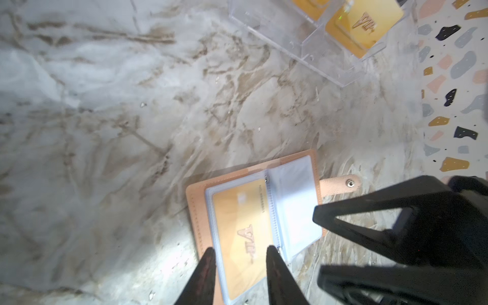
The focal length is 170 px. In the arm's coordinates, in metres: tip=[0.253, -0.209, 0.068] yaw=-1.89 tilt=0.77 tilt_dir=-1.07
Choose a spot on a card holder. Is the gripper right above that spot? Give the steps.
Card holder: at (196, 203)
Where the gripper would land: (207, 230)
Gap right in the image ~ -0.008 m
Gap up in the image ~ 0.021 m
Image right, in the arm's axes = (cos(yaw), sin(yaw)) = (cos(-1.89), sin(-1.89)) = (-0.314, -0.949)
Image up, in the arm's axes = (-sin(yaw), cos(yaw)) = (0.949, -0.314)
Move = gap right * image right + gap up * image up = -0.008 * (-0.314, -0.949) + 0.021 * (0.949, -0.314) = (0.022, 0.001) m
Target = tip + move = (0.253, -0.209) + (0.022, 0.001) = (0.275, -0.208) m
Distance to move = sqrt(0.022**2 + 0.001**2) = 0.022 m
Lined up (within 0.02 m)? 0.022 >= 0.02, so no
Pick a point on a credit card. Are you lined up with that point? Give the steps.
Credit card: at (238, 227)
Where the gripper would land: (207, 230)
Gap right in the image ~ 0.028 m
Gap up in the image ~ -0.002 m
Image right, in the arm's axes = (cos(yaw), sin(yaw)) = (cos(-1.89), sin(-1.89)) = (-0.314, -0.949)
Image up, in the arm's axes = (-sin(yaw), cos(yaw)) = (0.949, -0.314)
Move = gap right * image right + gap up * image up = 0.028 * (-0.314, -0.949) + (-0.002) * (0.949, -0.314) = (-0.011, -0.026) m
Target = tip + move = (0.253, -0.209) + (-0.011, -0.026) = (0.242, -0.235) m
Distance to move = sqrt((-0.011)**2 + (-0.026)**2) = 0.028 m
Lined up (within 0.02 m)? 0.028 >= 0.02, so no
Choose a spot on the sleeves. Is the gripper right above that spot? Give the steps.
Sleeves: at (293, 206)
Where the gripper would land: (207, 230)
Gap right in the image ~ 0.096 m
Gap up in the image ~ 0.009 m
Image right, in the arm's axes = (cos(yaw), sin(yaw)) = (cos(-1.89), sin(-1.89)) = (-0.314, -0.949)
Image up, in the arm's axes = (-sin(yaw), cos(yaw)) = (0.949, -0.314)
Move = gap right * image right + gap up * image up = 0.096 * (-0.314, -0.949) + 0.009 * (0.949, -0.314) = (-0.022, -0.094) m
Target = tip + move = (0.253, -0.209) + (-0.022, -0.094) = (0.231, -0.303) m
Distance to move = sqrt((-0.022)**2 + (-0.094)**2) = 0.097 m
Lined up (within 0.02 m)? 0.097 >= 0.02, so no
